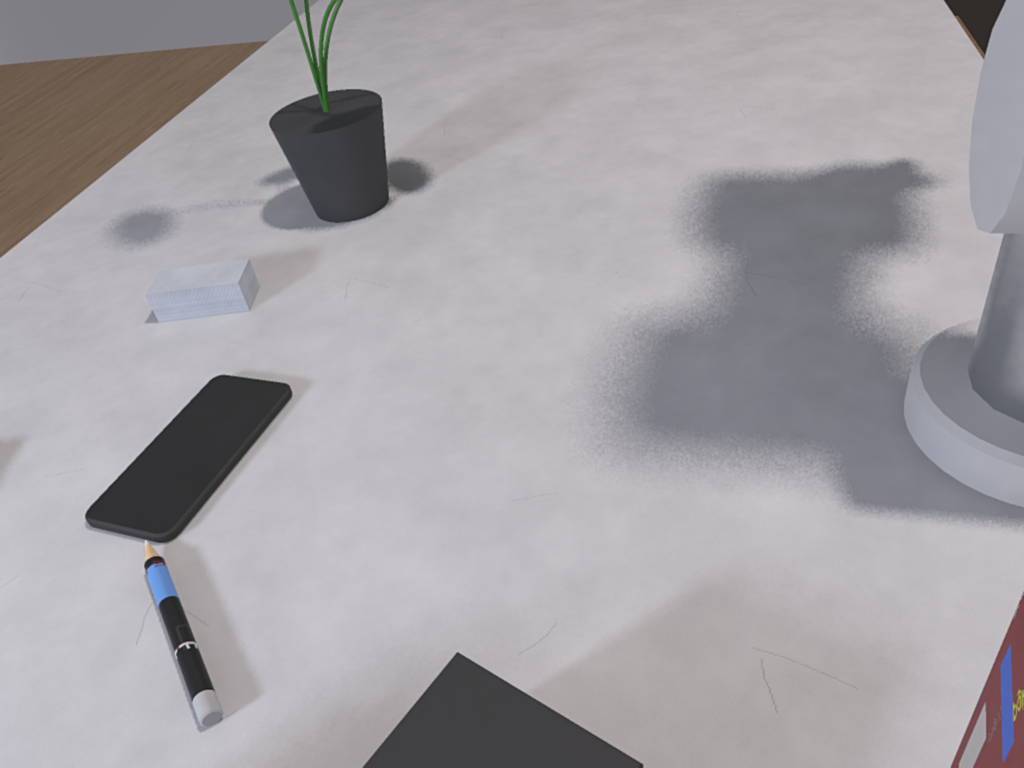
The depth of the phone at pixel column 188, row 459 is 21.6 in.
The depth of the marker at pixel column 182, row 640 is 17.0 in.
The depth of the block at pixel column 203, row 291 is 27.0 in.
The depth of the spot at pixel column 342, row 107 is 30.5 in.
The depth of the spot at pixel column 444, row 733 is 12.6 in.
The depth of the spot at pixel column 277, row 164 is 37.1 in.
In this photo, of the spot at pixel column 505, row 253 and the spot at pixel column 996, row 593, the one closer to the camera is the spot at pixel column 996, row 593.
